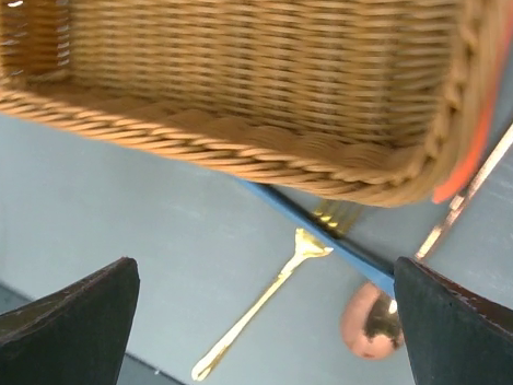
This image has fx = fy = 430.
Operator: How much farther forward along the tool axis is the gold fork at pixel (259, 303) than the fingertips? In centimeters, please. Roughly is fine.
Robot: Around 6 centimeters forward.
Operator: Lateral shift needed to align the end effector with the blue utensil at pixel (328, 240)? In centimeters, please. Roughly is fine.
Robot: Best guess: 4 centimeters to the right.
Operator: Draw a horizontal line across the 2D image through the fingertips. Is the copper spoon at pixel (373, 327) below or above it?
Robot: The copper spoon at pixel (373, 327) appears below the fingertips in the 2D image.
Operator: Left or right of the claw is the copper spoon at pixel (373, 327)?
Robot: It's right for the copper spoon at pixel (373, 327).
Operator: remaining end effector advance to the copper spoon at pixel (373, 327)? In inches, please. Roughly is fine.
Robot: 1 inch forward.
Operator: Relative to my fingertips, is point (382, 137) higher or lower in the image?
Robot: Point (382, 137) is higher in the image.
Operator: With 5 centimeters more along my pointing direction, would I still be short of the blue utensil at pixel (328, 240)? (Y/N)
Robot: Y
